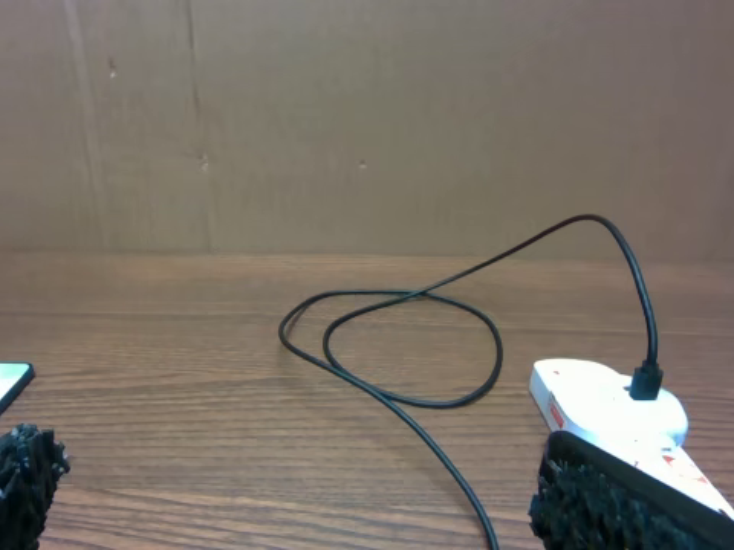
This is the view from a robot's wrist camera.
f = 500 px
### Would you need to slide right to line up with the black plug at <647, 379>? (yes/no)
Yes

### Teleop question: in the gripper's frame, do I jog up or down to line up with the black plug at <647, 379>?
Down

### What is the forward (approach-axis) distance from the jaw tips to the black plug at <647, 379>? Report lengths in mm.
169mm

